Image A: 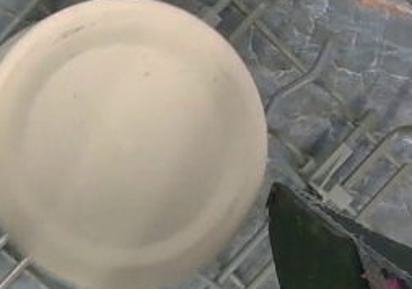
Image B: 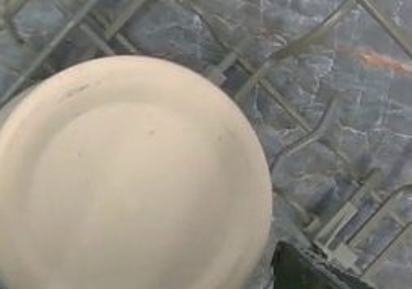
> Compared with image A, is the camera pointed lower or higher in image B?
higher
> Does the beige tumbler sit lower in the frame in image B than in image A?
yes
